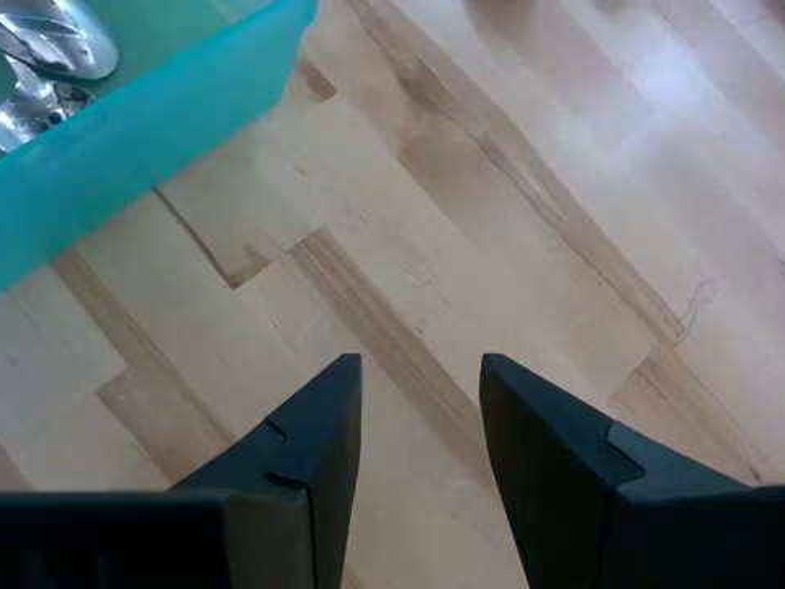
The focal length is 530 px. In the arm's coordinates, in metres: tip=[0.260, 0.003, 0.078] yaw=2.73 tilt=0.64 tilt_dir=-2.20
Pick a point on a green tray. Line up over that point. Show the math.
Green tray: pixel (110, 138)
Where the gripper would land: (373, 408)
Error right in the image: about -0.084 m
Error up in the image: about 0.072 m
Image right, in the arm's axes = (cos(yaw), sin(yaw)) = (cos(2.73), sin(2.73)) = (-0.916, 0.400)
Image up, in the arm's axes = (-sin(yaw), cos(yaw)) = (-0.400, -0.916)
Move = error right * image right + error up * image up = -0.084 * (-0.916, 0.400) + 0.072 * (-0.400, -0.916) = (0.048, -0.100) m
Goal = tip + move = (0.260, 0.003) + (0.048, -0.100) = (0.308, -0.097) m
Distance to move = sqrt(0.048^2 + (-0.100)^2) = 0.111 m
Lined up already (within 0.02 m)? 0.111 >= 0.02, so no
